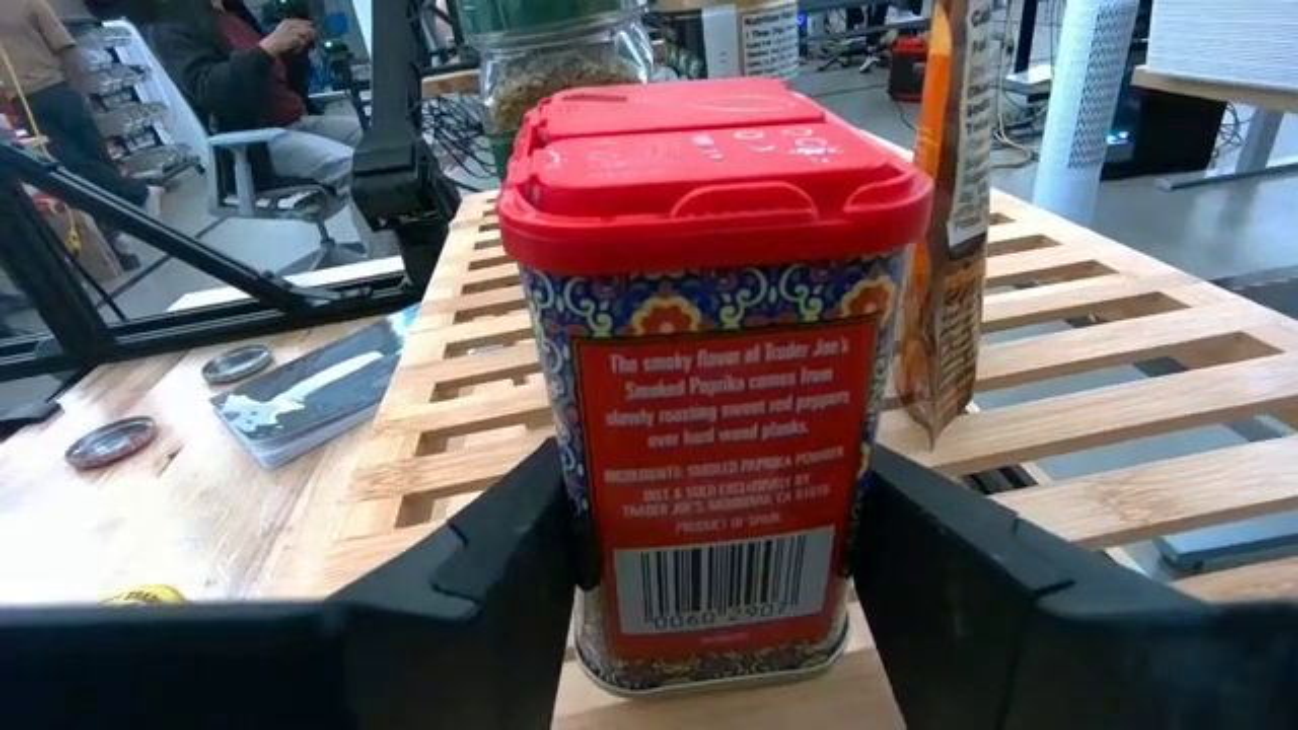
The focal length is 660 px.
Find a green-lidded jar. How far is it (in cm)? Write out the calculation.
Position in the image: (560, 43)
Endpoints: (481, 90), (651, 52)
Size in pixels = √((651 - 481)² + (90 - 52)²) = 174 px
Real size ≈ 4.4 cm
Depth = focal length · real size / size in pixels = 660 · 4.4 / 174 = 16.7 cm
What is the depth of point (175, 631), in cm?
3.3
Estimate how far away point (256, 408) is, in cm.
54.0
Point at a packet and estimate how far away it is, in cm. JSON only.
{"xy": [958, 112], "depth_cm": 11.5}
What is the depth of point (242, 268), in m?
0.666
